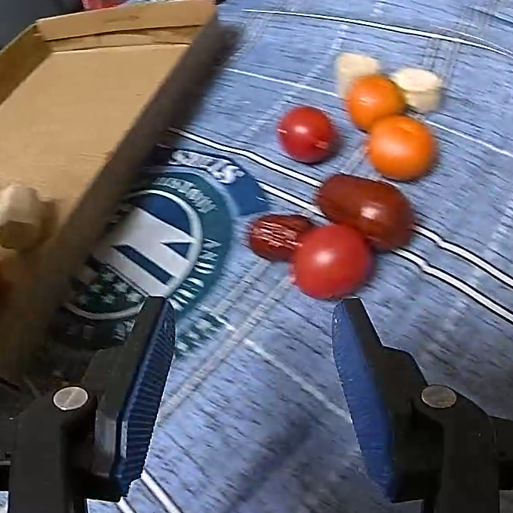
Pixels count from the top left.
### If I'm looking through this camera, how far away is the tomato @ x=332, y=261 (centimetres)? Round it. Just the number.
18

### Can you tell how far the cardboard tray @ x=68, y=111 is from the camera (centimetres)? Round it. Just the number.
34

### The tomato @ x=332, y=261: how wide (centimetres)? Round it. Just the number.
3

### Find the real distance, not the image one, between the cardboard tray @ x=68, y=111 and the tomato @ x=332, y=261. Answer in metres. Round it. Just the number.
0.25

